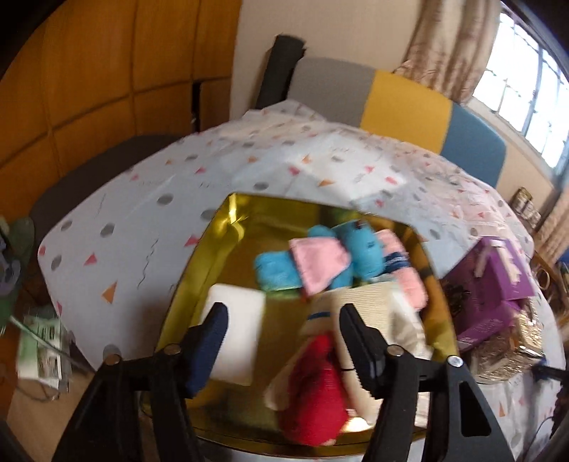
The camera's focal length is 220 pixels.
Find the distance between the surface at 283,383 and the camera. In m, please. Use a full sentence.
Relative to the camera, the surface at 283,383 sits at a depth of 0.156 m.

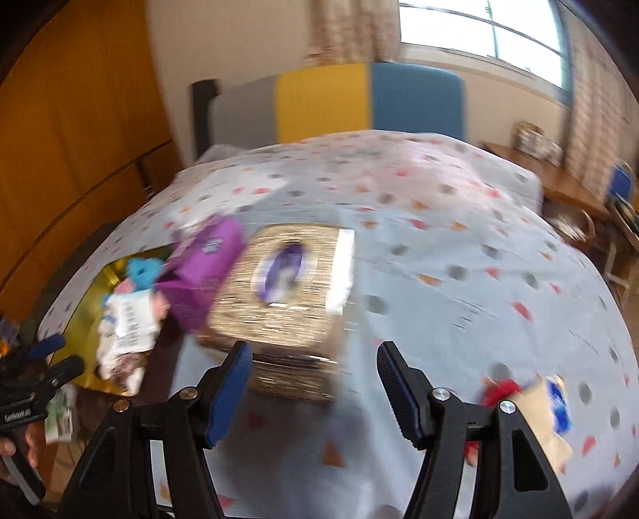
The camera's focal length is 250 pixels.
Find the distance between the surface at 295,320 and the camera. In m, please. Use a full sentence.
Relative to the camera, the surface at 295,320 sits at a depth of 0.180 m.

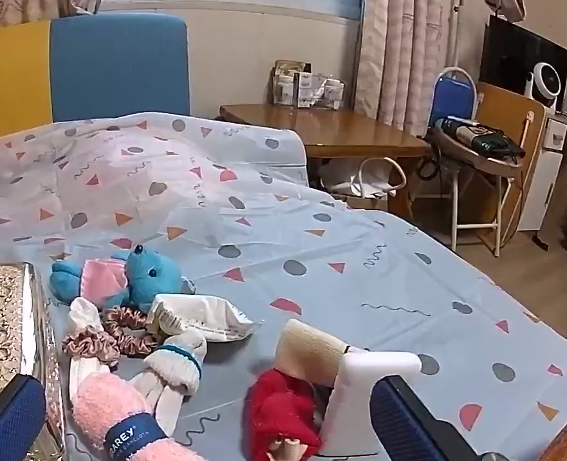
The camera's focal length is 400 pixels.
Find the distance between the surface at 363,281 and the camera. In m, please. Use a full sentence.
Relative to the camera, the surface at 363,281 sits at a depth of 0.520 m.

